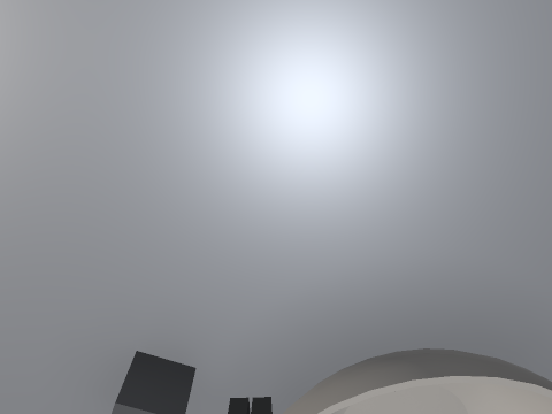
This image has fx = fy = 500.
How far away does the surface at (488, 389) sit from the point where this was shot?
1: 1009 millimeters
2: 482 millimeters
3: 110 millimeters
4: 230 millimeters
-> 4: 230 millimeters
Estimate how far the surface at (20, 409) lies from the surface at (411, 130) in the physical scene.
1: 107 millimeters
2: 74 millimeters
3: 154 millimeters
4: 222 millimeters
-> 4: 222 millimeters
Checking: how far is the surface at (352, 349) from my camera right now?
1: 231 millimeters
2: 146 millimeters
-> 1: 231 millimeters
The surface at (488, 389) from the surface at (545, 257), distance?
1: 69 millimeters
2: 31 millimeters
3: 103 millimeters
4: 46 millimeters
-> 1: 69 millimeters
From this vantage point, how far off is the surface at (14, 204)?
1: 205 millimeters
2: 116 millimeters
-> 1: 205 millimeters
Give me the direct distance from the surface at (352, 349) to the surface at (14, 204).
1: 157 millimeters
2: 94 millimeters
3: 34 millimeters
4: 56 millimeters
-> 1: 157 millimeters
